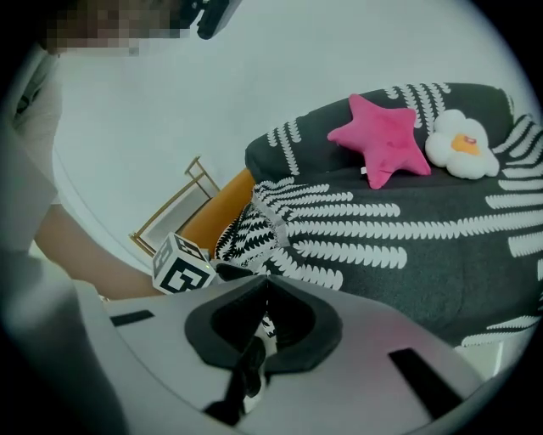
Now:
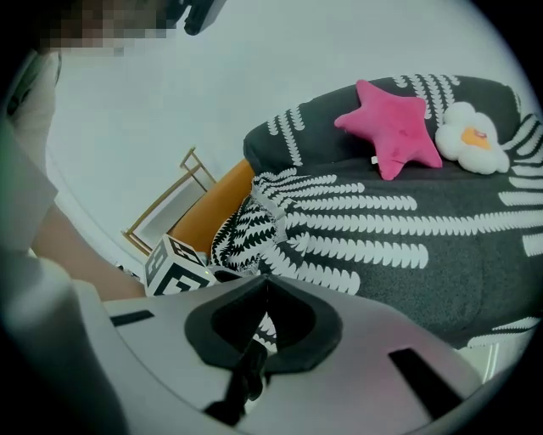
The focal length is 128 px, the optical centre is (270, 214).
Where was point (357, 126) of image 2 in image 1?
[348, 139]
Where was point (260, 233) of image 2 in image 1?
[258, 237]
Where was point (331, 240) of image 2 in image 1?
[320, 243]
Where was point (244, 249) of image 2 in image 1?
[245, 251]
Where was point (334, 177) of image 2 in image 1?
[327, 186]
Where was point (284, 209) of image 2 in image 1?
[281, 216]
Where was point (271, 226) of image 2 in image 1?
[268, 231]
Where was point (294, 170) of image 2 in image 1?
[292, 179]
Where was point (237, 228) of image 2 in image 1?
[239, 233]
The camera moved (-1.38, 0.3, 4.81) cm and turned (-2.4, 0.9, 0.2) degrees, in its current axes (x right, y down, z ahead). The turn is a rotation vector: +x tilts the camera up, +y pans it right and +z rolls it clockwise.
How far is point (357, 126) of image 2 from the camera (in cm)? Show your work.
Same point in image 1: (348, 139)
Lens distortion: too large to triangulate
Depth by eye ≈ 30.6 cm
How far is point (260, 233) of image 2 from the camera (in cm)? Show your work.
Same point in image 1: (258, 237)
Lens distortion: small
Without the rotation = (258, 237) rotated by (2.4, -0.9, -0.2) degrees = (256, 232)
Disparity in x = 256 − 260 = -4 px, too small to triangulate
Depth by eye ≈ 37.5 cm
